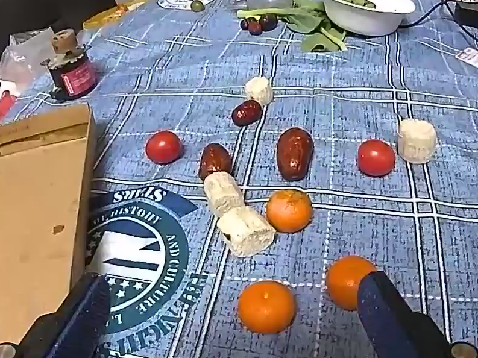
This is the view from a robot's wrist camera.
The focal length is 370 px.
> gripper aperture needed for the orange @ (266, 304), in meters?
approximately 0.034 meters
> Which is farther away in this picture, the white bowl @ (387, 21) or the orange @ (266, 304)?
the white bowl
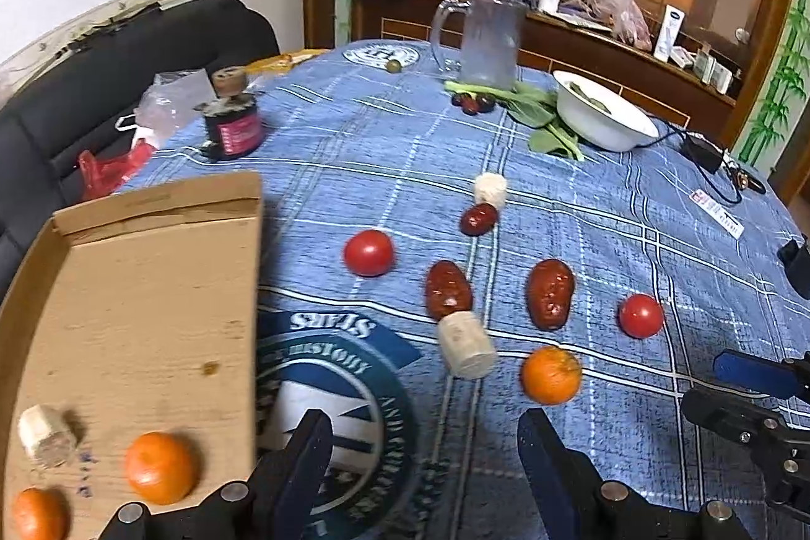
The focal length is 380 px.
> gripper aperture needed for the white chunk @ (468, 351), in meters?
approximately 0.026 meters
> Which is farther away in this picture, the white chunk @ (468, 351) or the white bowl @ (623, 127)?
the white bowl
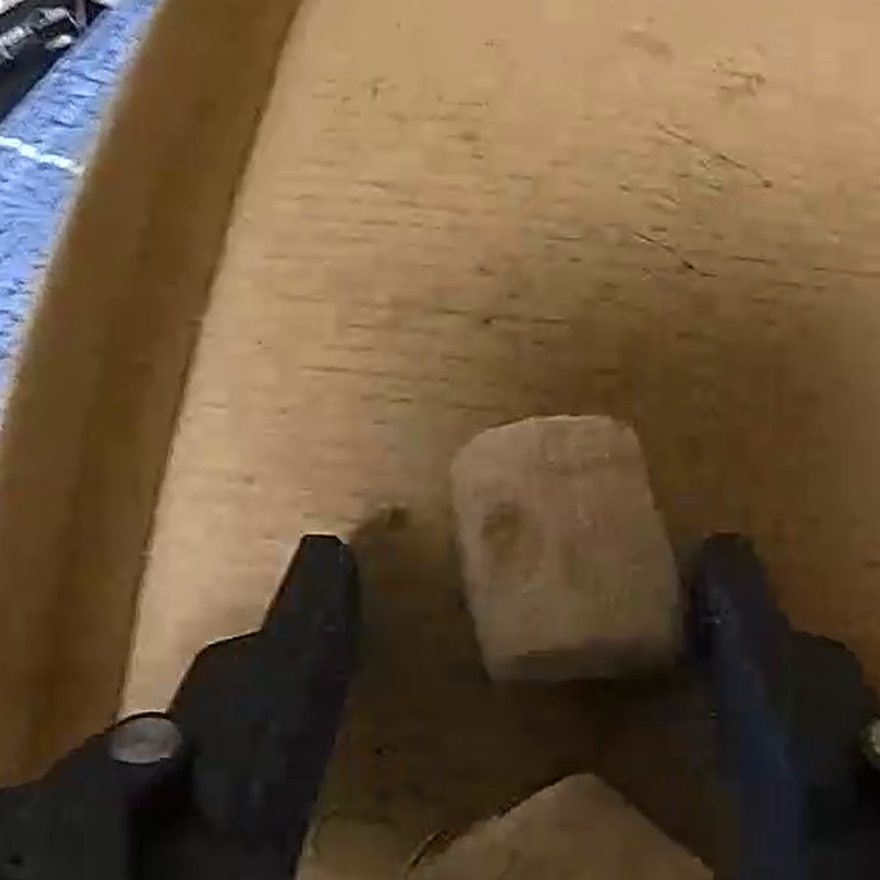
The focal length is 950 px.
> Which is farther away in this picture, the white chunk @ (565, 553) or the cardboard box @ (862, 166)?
the cardboard box
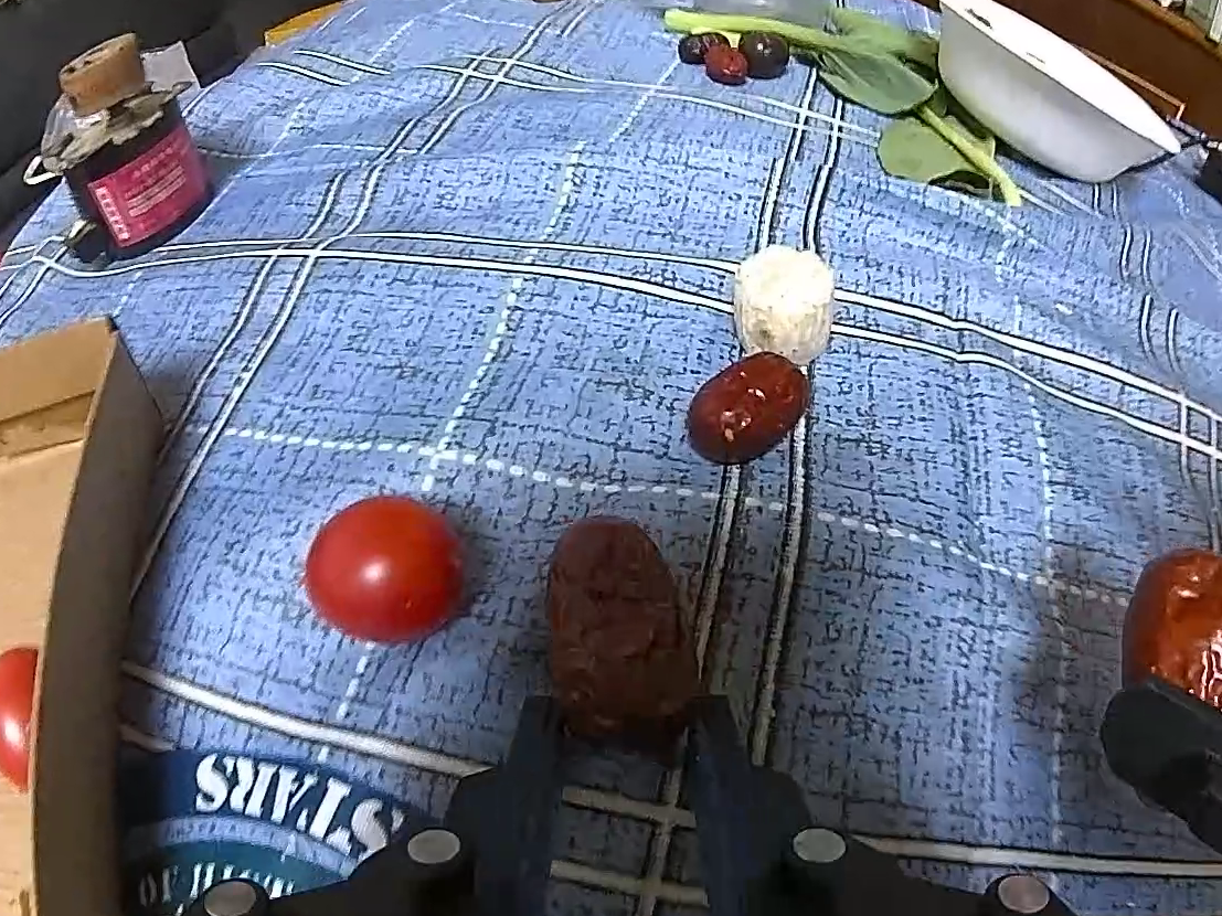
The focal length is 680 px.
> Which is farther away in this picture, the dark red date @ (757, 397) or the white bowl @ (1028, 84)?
the white bowl
